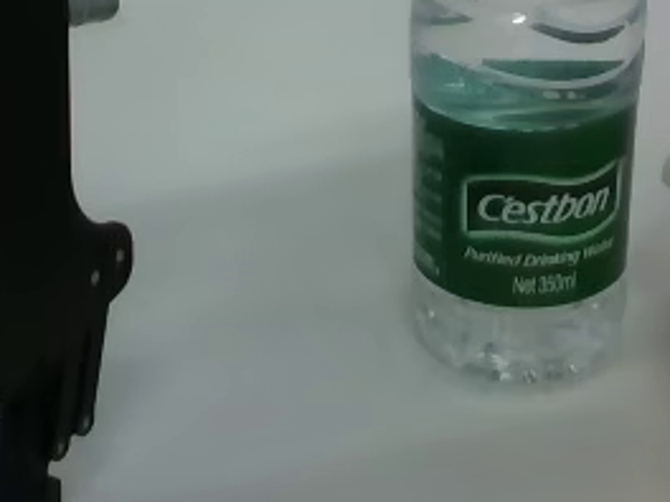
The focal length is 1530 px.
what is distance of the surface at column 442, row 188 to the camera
40.9 cm
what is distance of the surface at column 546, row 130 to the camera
39.0 cm
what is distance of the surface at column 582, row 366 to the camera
43.1 cm
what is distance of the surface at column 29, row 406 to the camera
35.1 cm
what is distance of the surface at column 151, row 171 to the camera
55.5 cm
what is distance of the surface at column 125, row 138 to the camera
57.8 cm
